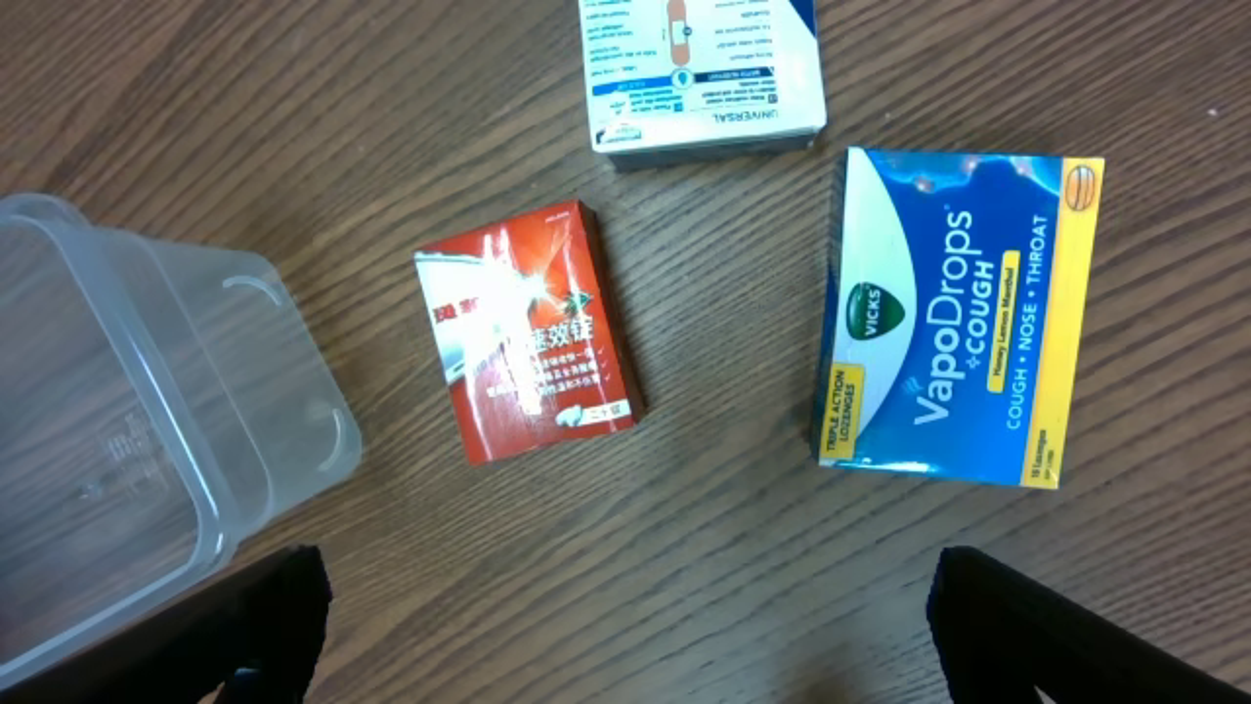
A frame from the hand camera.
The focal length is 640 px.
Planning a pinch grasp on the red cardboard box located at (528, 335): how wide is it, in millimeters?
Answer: I'd say 71 millimeters.
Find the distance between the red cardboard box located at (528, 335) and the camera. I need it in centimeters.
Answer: Looks like 23.7 centimeters.
